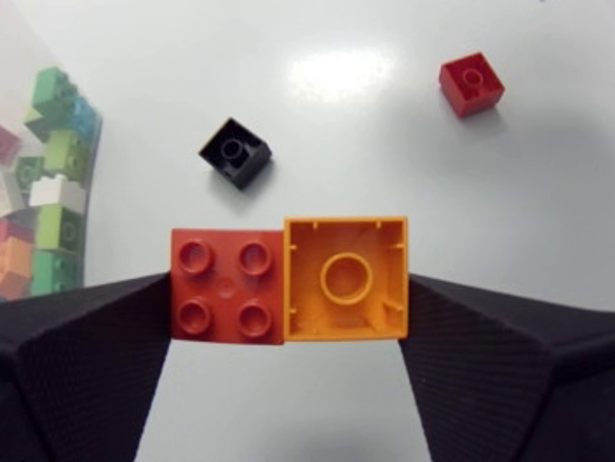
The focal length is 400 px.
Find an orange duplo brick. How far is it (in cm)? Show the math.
Pixel: (347, 251)
Endpoints: (284, 278), (406, 278)
Span in pixels = 406 - 284 = 122 px
Real span ~ 3.2 cm
Distance from the camera = focal length * real span / span in pixels = 400 * 3.2 / 122 = 10.5 cm
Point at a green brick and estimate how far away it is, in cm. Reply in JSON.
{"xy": [58, 222], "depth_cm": 23.4}
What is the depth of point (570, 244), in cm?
19.5
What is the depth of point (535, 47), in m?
0.242
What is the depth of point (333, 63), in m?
0.271
